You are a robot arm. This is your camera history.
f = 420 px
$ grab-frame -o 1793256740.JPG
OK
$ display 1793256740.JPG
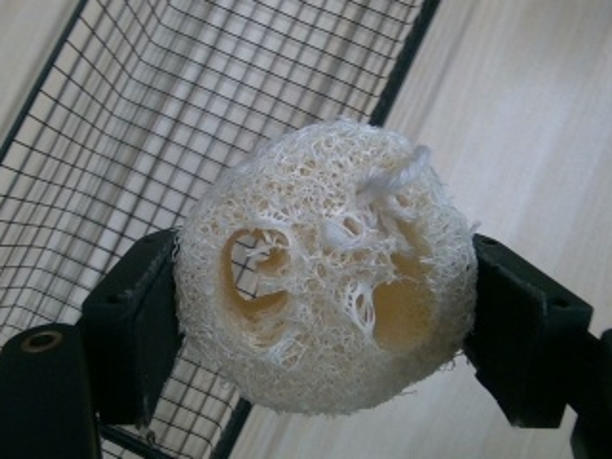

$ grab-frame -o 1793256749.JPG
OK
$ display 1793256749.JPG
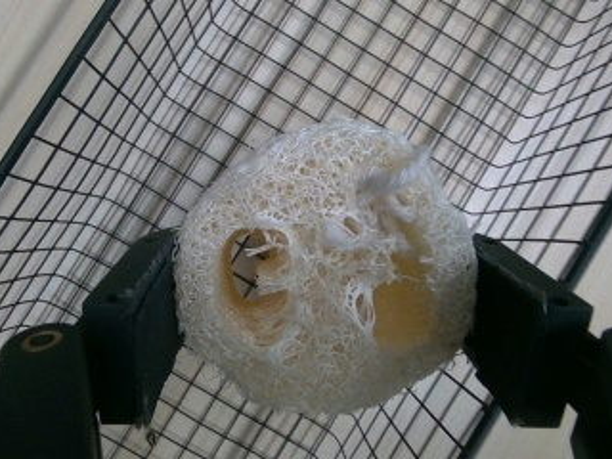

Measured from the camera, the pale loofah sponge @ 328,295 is 7.2 centimetres away.
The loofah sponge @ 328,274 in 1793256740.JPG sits 7.1 centimetres from the camera.
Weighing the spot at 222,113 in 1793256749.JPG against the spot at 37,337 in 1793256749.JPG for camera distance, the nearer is the spot at 37,337 in 1793256749.JPG.
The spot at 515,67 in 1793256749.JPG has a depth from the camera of 19.9 centimetres.
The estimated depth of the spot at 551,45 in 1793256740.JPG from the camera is 27.6 centimetres.
